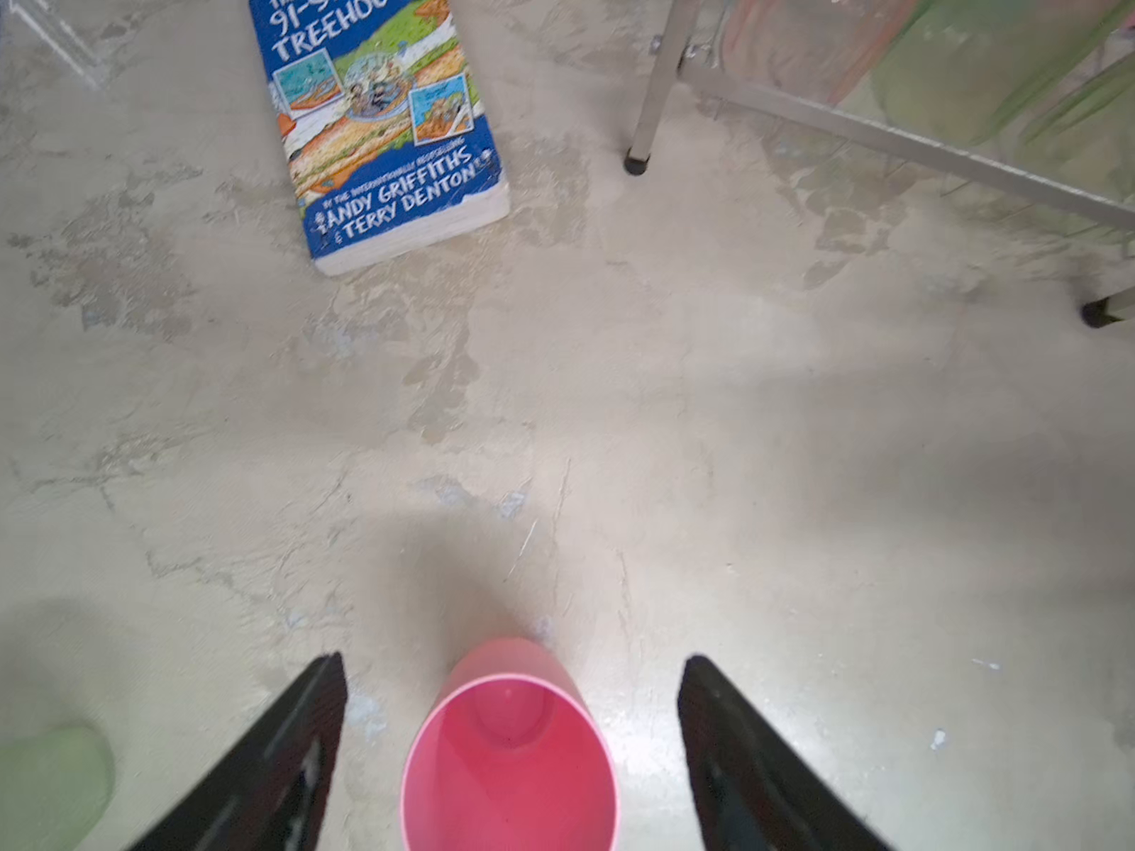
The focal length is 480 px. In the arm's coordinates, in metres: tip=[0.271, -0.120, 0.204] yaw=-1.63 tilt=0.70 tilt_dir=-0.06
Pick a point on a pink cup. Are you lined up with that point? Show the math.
Pink cup: at (509, 752)
Going straight down, the gripper lands at: (504, 585)
Error right in the picture ~ 0.003 m
Error up in the picture ~ -0.081 m
Picture right, in the arm's axes = (cos(yaw), sin(yaw)) = (cos(-1.63), sin(-1.63)) = (-0.059, -0.998)
Picture up, in the arm's axes = (-sin(yaw), cos(yaw)) = (0.998, -0.059)
Move = error right * picture right + error up * picture up = 0.003 * (-0.059, -0.998) + (-0.081) * (0.998, -0.059) = (-0.081, 0.002) m
New position = tip + move = (0.271, -0.120) + (-0.081, 0.002) = (0.190, -0.118) m
Distance to move = sqrt((-0.081)**2 + 0.002**2) = 0.081 m
Lined up (within 0.02 m)? 0.081 >= 0.02, so no
